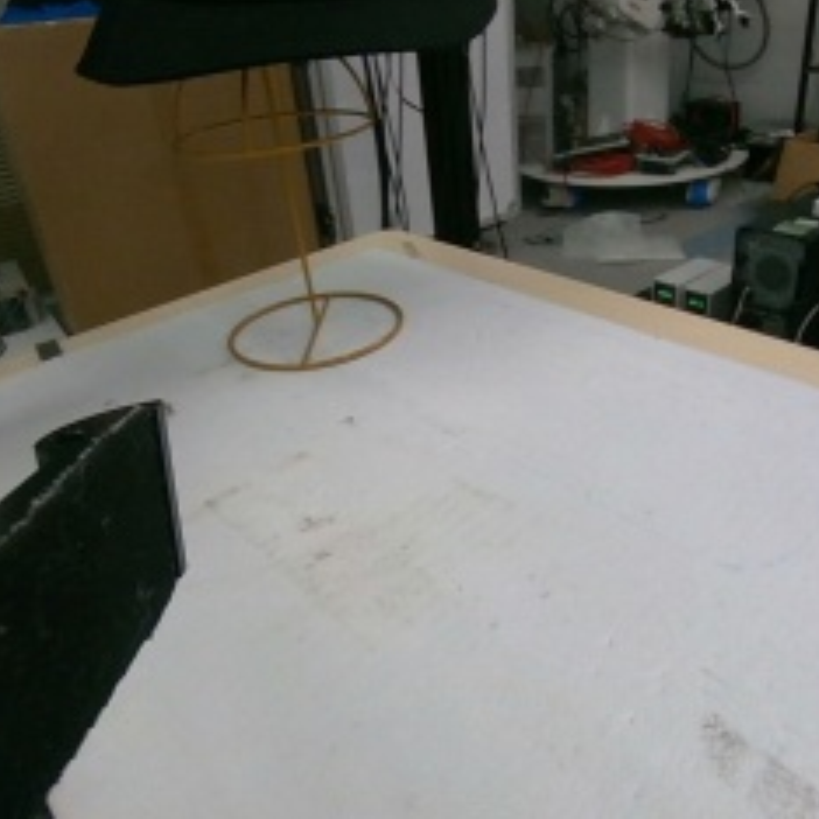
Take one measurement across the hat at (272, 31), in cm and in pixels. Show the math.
Actual size ≈ 25.6 cm
Edges: (96, 31), (481, 31)
Size in pixels = 481 − 96 = 385 px
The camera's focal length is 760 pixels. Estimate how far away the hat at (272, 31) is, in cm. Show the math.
Depth = focal length × actual size / size in pixels = 760 × 25.6 / 385 = 50.5 cm
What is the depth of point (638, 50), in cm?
329.1
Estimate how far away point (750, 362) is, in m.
0.60
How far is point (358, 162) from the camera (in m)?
2.16
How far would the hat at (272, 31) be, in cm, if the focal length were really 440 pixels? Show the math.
Depth = focal length × actual size / size in pixels = 440 × 25.6 / 385 = 29.3 cm
